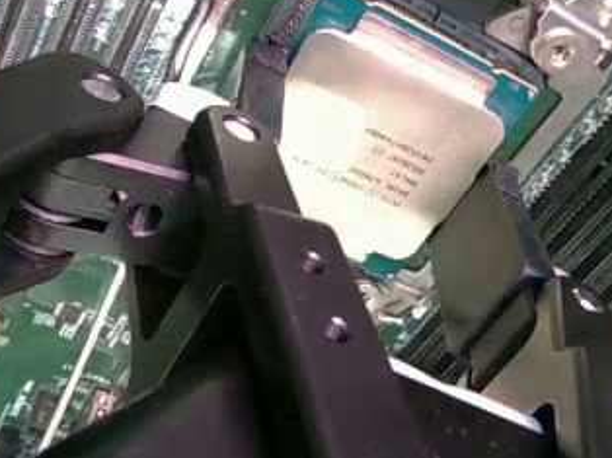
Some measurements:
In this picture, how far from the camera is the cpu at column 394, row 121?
143 millimeters
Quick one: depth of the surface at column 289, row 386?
71 millimeters
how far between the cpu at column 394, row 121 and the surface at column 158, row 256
56 millimeters
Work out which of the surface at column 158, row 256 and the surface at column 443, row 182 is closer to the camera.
the surface at column 158, row 256
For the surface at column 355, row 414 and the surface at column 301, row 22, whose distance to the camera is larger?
the surface at column 301, row 22
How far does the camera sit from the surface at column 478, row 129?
145 millimeters
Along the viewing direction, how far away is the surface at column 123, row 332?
193 millimeters
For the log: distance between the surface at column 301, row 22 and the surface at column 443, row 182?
42 millimeters
